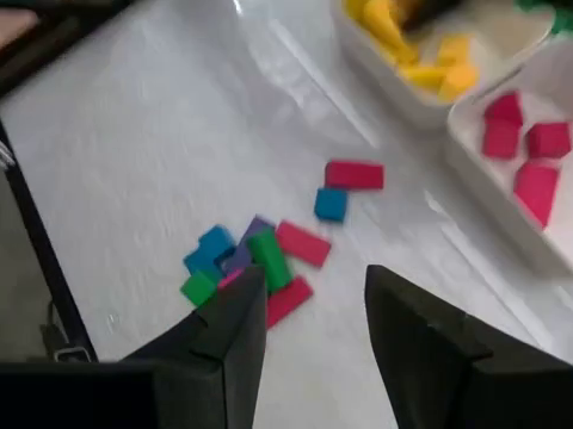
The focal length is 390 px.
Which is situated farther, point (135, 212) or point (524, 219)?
point (135, 212)

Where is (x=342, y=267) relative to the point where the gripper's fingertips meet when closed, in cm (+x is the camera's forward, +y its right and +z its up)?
(30.8, 5.0, -3.8)

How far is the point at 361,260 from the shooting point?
0.414m

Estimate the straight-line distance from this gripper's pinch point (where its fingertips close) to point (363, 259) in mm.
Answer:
314

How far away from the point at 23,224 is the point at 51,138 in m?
0.125

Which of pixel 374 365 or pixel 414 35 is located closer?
pixel 374 365

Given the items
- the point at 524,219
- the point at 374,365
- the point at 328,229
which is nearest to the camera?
the point at 524,219

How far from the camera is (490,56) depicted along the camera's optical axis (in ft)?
1.413

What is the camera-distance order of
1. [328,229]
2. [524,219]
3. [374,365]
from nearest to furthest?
[524,219] < [374,365] < [328,229]

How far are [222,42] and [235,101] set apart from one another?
0.093 metres

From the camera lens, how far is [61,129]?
0.540m

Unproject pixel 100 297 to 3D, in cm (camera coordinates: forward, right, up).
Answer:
(46.7, -22.5, -10.0)

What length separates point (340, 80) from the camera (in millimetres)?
467

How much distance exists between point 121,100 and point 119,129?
4.3 cm

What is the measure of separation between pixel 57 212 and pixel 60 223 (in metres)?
0.016

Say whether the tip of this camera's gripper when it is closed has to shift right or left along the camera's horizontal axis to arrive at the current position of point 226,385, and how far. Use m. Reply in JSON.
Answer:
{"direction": "left", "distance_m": 0.019}

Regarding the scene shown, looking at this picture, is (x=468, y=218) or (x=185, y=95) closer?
(x=468, y=218)

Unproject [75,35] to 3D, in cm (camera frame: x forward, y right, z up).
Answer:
(55.9, -30.8, 26.2)

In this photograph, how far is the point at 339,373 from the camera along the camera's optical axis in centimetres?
39.3

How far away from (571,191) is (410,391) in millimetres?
400

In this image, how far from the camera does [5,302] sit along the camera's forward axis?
1309mm

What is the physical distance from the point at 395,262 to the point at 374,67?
21.2 cm

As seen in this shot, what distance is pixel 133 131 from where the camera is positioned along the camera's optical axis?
0.513 metres

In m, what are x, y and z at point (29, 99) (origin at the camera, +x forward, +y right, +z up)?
(0.566, -0.381, 0.170)

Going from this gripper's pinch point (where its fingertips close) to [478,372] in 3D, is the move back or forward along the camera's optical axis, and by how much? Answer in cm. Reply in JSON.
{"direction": "back", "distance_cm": 5.1}

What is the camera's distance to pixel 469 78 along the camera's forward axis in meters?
0.368

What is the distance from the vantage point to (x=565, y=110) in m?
0.398
